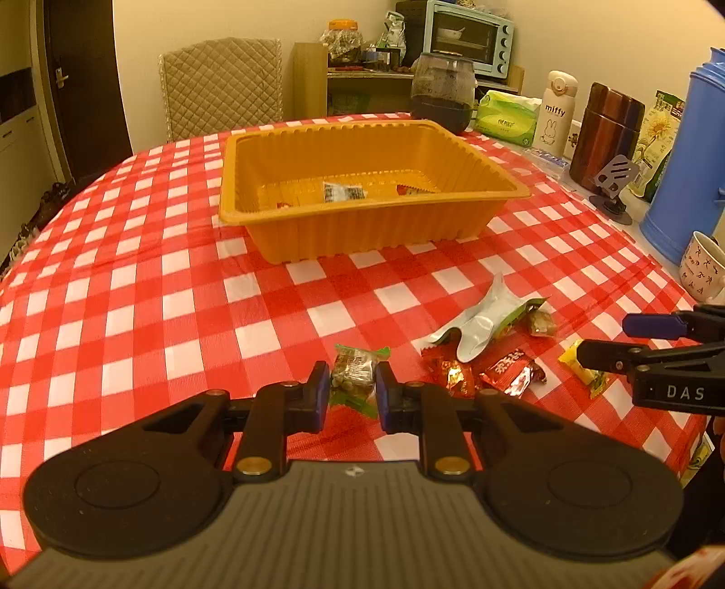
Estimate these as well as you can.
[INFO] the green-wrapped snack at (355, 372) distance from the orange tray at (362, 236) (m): 0.16
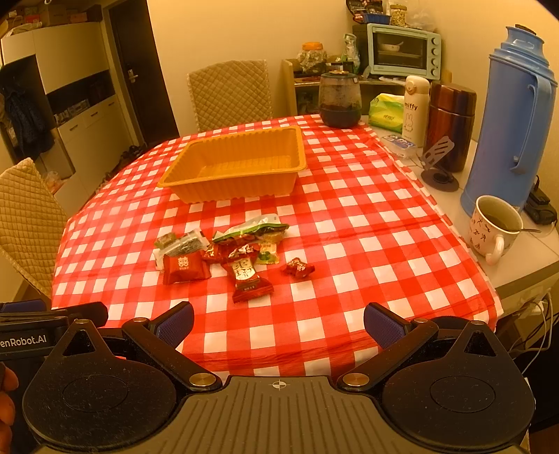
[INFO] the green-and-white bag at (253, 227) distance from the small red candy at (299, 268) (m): 0.10
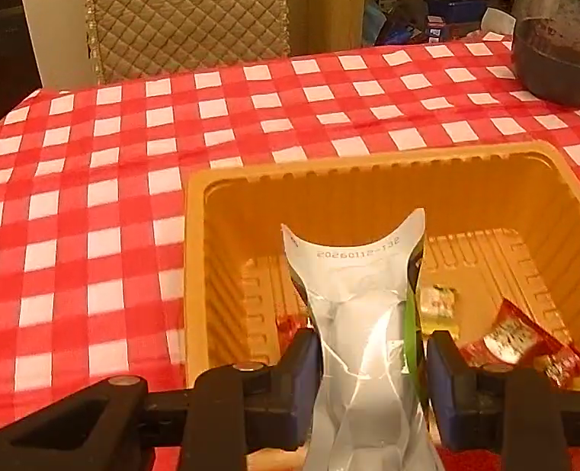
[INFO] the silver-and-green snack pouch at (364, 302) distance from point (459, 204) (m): 0.27
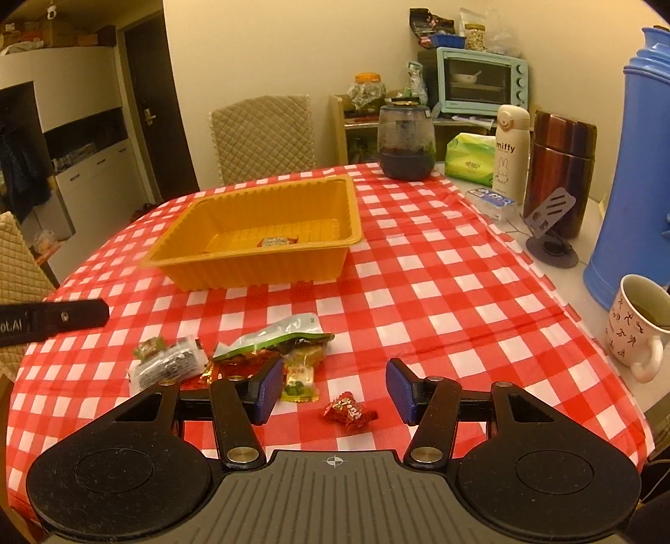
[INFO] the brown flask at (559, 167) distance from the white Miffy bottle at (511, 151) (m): 0.12
